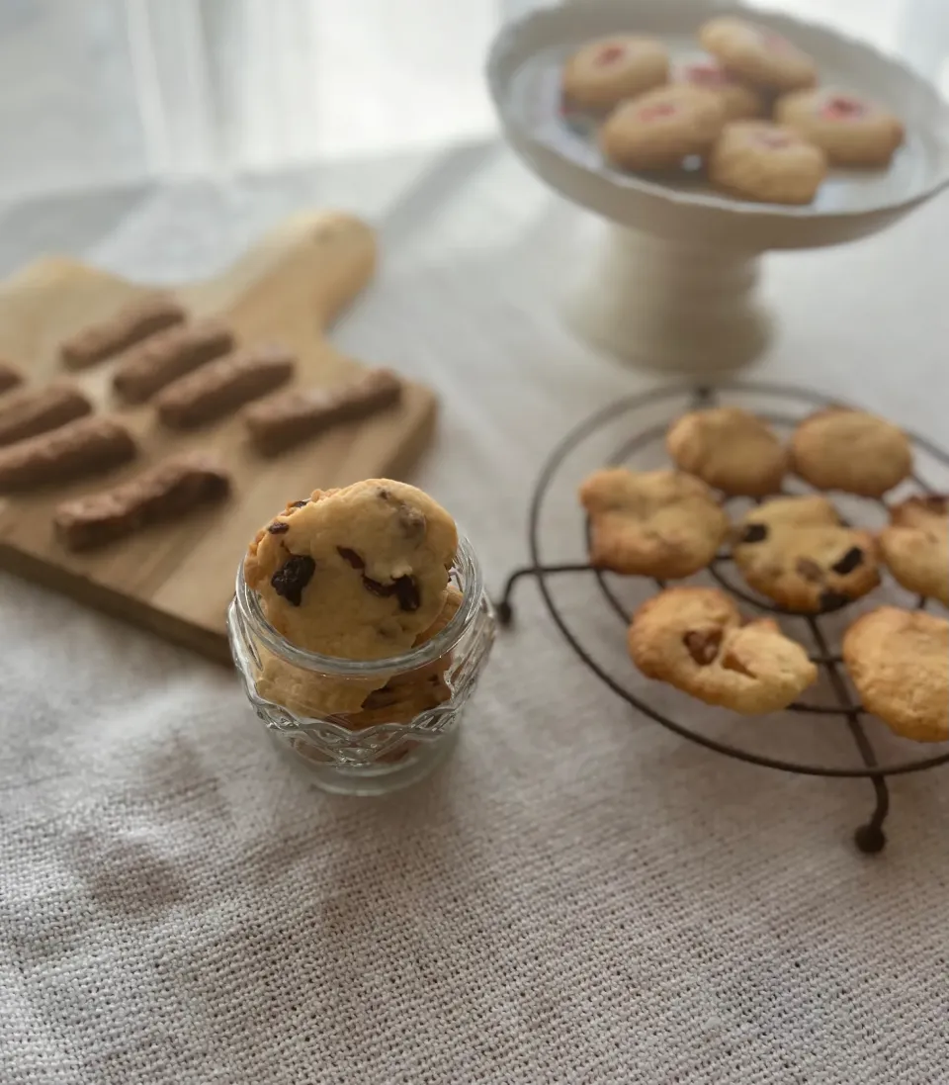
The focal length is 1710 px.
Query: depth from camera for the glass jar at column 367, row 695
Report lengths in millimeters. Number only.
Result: 462
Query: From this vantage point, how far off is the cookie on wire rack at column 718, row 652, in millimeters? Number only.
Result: 505
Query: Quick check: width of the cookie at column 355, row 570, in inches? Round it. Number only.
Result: 2
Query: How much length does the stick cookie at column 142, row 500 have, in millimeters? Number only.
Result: 59
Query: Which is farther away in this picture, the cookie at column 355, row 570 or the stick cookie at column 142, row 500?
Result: stick cookie
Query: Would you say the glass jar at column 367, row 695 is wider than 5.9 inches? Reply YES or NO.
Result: NO
